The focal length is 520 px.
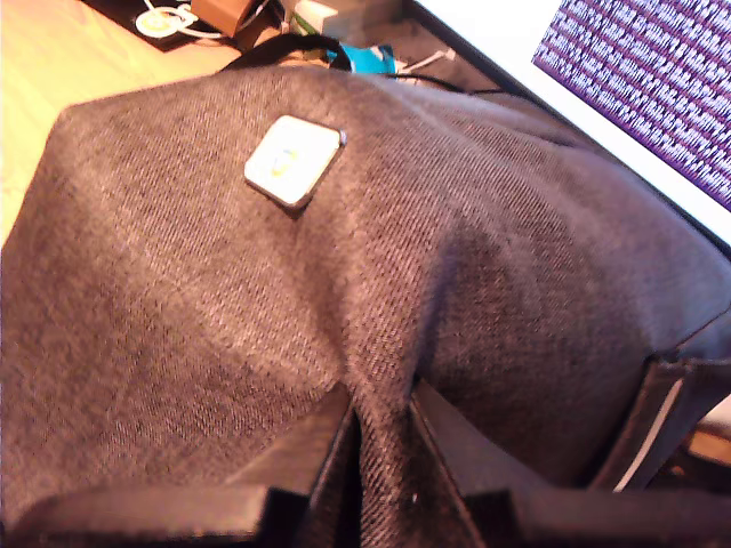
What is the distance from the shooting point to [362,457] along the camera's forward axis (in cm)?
11.6

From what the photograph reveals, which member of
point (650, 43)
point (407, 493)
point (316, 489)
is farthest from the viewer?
point (650, 43)

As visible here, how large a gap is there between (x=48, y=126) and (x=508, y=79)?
0.45 m

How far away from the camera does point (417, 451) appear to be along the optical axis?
0.345ft

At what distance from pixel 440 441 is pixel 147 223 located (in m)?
0.12

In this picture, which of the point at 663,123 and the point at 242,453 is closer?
the point at 242,453

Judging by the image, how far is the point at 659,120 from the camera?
16.63 inches

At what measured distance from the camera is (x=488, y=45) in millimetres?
505

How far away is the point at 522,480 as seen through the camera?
0.264 ft

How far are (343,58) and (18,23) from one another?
1.195ft

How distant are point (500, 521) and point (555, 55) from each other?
1.585 feet

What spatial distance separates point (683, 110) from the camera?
407 millimetres

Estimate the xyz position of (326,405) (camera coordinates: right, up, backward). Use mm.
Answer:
(-10, -27, -108)

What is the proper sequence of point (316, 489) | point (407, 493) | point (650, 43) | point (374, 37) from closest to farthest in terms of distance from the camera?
1. point (316, 489)
2. point (407, 493)
3. point (650, 43)
4. point (374, 37)

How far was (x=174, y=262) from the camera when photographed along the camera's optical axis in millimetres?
162

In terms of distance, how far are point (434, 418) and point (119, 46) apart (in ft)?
2.09

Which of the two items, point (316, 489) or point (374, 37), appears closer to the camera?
point (316, 489)

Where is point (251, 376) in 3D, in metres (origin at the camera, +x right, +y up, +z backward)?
(-0.034, -0.028, -0.143)

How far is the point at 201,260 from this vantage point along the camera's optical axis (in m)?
0.16

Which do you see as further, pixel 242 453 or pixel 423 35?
pixel 423 35

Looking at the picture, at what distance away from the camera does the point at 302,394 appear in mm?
138

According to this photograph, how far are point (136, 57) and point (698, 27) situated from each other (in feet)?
1.79

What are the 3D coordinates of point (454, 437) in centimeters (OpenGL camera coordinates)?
(1.5, -2.9, -9.4)
